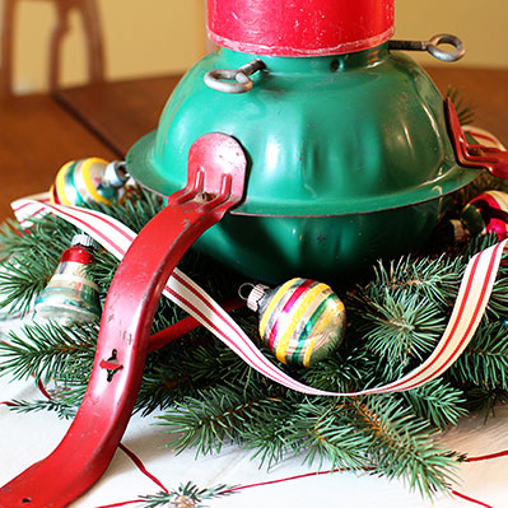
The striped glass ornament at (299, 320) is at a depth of 87.9 cm.
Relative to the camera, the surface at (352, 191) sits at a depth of 90.3 cm.
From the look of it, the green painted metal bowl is 89.4 cm from the camera.
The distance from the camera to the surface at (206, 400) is 89.9 cm.
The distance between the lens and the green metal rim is 89.3 cm.
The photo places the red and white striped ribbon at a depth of 87.5 cm.
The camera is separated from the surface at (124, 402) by 86.7 cm.
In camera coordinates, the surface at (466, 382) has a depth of 93.6 cm.
